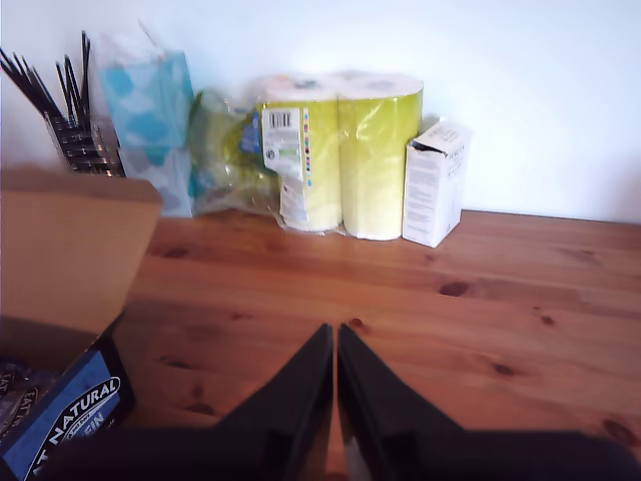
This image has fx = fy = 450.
Q1. Estimate the extra distance from the camera to the spot at (202, 76) compared with the spot at (306, 410). (Unit: cm) Just the number.
A1. 68.9

Q2. The spot at (389, 342) or the spot at (181, 61): which one is farther away from the camera?
A2. spot at (181, 61)

Q3. How much is the distance from the spot at (306, 410) to the spot at (299, 78) in cm? Just the number.
A3. 69.4

